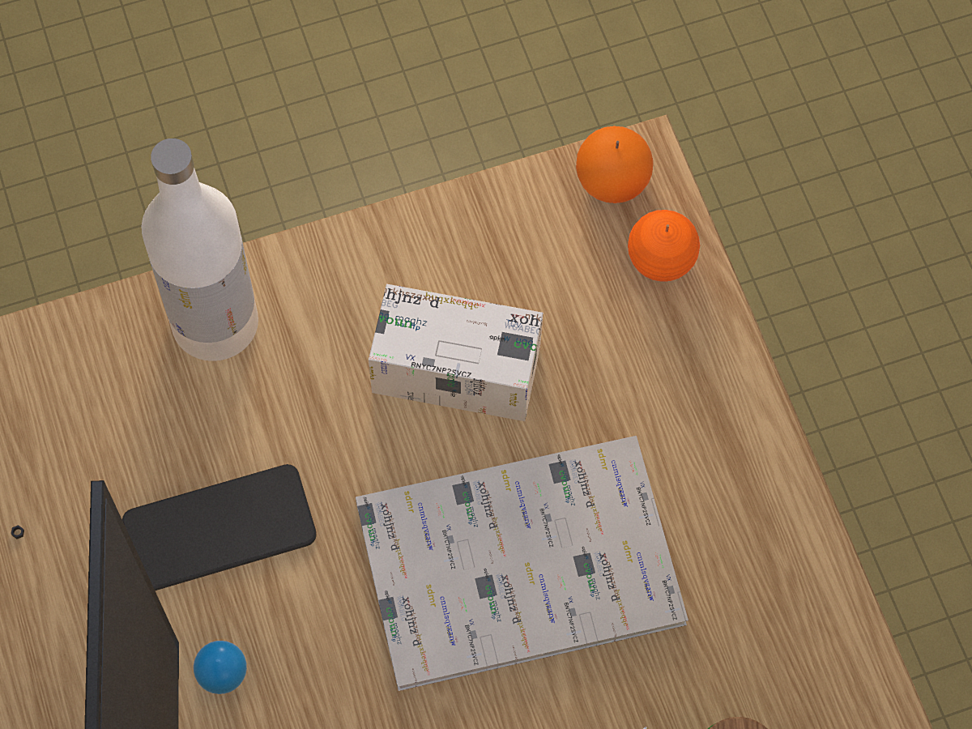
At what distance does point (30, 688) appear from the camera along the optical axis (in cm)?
172.2

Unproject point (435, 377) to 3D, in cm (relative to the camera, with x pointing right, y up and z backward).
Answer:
(-4.2, -1.0, -176.3)

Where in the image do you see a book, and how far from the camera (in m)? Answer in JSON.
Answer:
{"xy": [519, 562], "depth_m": 1.752}

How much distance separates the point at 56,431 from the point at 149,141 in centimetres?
100.6

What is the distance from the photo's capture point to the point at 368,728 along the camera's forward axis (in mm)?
1712

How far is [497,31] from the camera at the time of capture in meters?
2.820

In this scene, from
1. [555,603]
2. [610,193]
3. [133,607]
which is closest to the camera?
[133,607]

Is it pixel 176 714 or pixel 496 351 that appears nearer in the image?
pixel 176 714

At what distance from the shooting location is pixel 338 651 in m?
1.736

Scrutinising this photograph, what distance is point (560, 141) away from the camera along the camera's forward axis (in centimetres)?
275.7

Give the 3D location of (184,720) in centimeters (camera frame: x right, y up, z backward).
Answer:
(-24.4, -28.8, -171.3)

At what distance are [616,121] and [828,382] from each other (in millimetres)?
447

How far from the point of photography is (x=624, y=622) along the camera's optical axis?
173.3cm

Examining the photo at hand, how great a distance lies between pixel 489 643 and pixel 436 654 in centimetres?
4.4

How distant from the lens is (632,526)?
1765 millimetres

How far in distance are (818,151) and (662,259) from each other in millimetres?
991

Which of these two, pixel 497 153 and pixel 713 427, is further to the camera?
pixel 497 153

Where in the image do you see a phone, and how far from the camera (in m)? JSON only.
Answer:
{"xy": [221, 526], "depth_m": 1.768}

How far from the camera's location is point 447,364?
1755 millimetres
